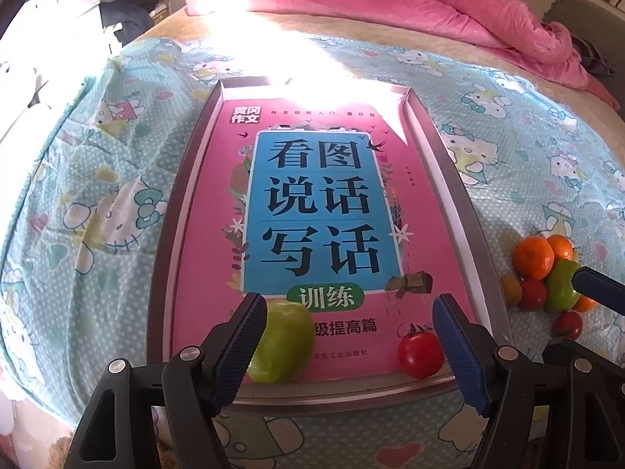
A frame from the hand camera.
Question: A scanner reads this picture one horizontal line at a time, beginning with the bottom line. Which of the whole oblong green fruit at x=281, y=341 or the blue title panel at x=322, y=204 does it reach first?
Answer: the whole oblong green fruit

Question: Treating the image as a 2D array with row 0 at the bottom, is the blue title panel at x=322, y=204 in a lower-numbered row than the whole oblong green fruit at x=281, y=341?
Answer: no

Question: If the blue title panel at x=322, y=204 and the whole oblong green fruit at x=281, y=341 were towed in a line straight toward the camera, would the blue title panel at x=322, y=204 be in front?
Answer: no

